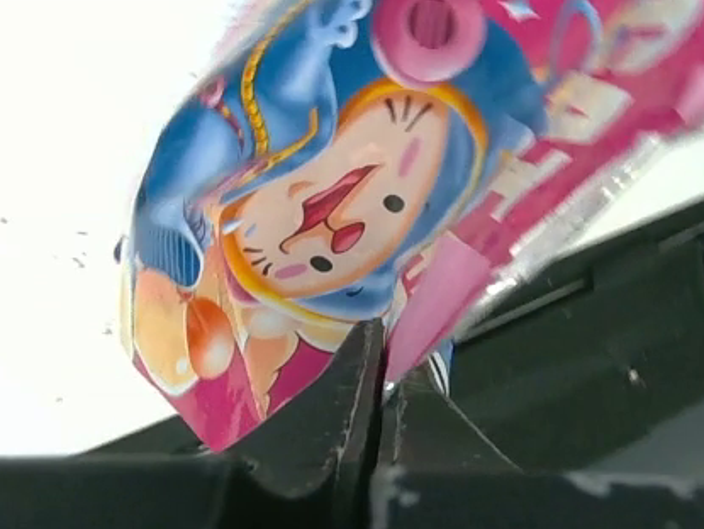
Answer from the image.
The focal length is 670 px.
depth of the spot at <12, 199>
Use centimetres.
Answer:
36.9 centimetres
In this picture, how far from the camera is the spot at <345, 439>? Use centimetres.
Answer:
8.4 centimetres
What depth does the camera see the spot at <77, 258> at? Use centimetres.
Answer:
38.3 centimetres
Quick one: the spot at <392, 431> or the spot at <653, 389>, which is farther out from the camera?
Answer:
the spot at <653, 389>
